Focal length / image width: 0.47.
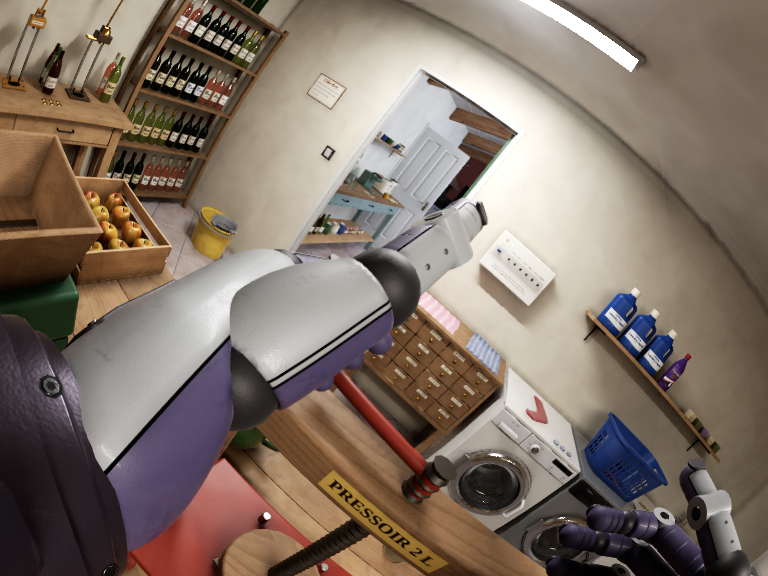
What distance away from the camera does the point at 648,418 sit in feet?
6.164

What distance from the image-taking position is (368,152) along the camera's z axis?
4276 millimetres

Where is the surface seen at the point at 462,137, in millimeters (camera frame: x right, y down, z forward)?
(1538, -2948, 6621)

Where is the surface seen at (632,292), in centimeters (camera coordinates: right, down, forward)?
(138.3, 2.5, 170.5)

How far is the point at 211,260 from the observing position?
2570 millimetres

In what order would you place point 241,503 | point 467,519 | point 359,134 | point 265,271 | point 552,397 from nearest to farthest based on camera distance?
point 265,271 < point 467,519 < point 241,503 < point 552,397 < point 359,134

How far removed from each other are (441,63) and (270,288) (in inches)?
98.35

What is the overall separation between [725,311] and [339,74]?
122.67 inches

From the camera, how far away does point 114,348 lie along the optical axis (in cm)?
5.2

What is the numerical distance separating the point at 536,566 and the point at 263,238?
276.7 centimetres

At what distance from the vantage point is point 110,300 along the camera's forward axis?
655 millimetres

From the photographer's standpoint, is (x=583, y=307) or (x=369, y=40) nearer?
(x=583, y=307)

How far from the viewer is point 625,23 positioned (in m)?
0.866

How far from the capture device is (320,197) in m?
2.477

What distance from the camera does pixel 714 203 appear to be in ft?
4.414

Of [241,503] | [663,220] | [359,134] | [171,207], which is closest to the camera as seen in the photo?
[241,503]

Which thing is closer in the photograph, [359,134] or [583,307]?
[583,307]

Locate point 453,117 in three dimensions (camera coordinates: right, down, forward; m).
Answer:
(1.111, -2.725, 5.324)

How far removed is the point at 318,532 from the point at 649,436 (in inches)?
94.58

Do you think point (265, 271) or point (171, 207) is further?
point (171, 207)

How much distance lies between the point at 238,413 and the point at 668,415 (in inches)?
108.01

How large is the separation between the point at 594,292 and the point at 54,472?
232.0 centimetres

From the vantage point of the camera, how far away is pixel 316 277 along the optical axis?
90 millimetres
